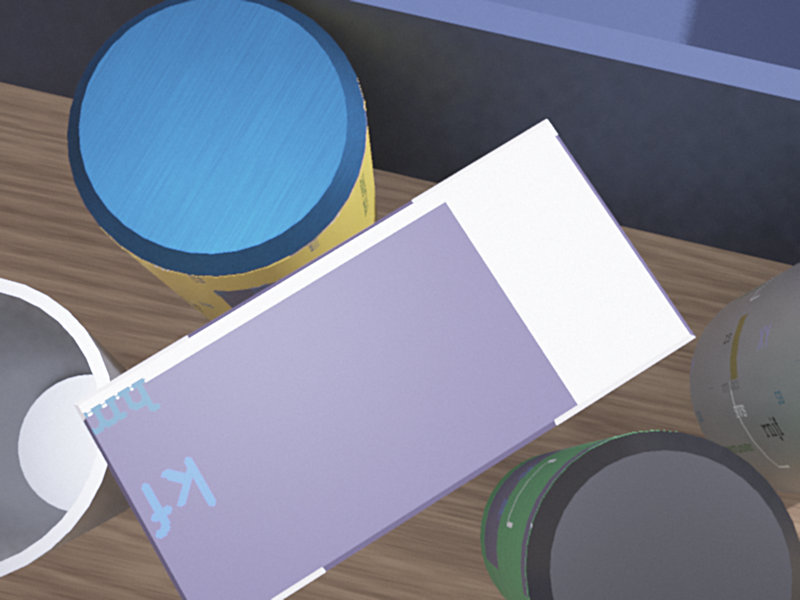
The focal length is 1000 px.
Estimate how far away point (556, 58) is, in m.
0.23
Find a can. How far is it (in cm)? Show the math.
Pixel: (222, 146)
Opposite edges: (92, 216), (348, 63)
Size in the image = √((348 - 92)² + (216 - 63)²) = 298 px
True size ≈ 6.5 cm
Depth = focal length × true size / size in the image = 1000 × 6.5 / 298 = 21.8 cm
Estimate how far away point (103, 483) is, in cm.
23.2
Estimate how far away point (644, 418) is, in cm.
32.5
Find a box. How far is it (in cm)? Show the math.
Pixel: (381, 375)
Opposite edges: (140, 524), (623, 233)
Size in the image = √((623 - 140)² + (524 - 233)²) = 564 px
True size ≈ 8.4 cm
Depth = focal length × true size / size in the image = 1000 × 8.4 / 564 = 14.9 cm
